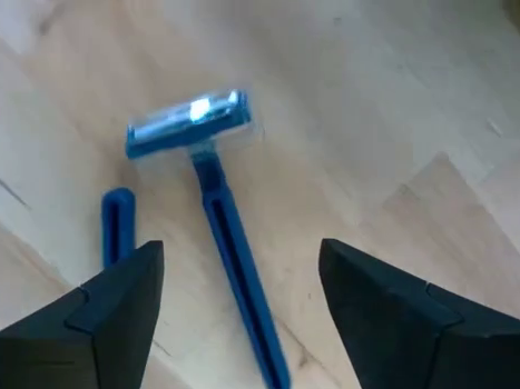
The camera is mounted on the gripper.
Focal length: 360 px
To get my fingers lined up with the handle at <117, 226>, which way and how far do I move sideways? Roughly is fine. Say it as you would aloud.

left by forty-four millimetres

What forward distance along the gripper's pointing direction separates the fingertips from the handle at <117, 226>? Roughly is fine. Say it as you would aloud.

seventeen millimetres

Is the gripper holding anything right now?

No, its fingers are open and not gripping anything.

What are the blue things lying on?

A light wooden-looking surface

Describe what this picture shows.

A blue razor and part of another blue item lie on a light wood-look surface, with two dark gripper fingers at the bottom of the view.

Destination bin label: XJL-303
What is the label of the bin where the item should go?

The destination bin label is XJL-303.

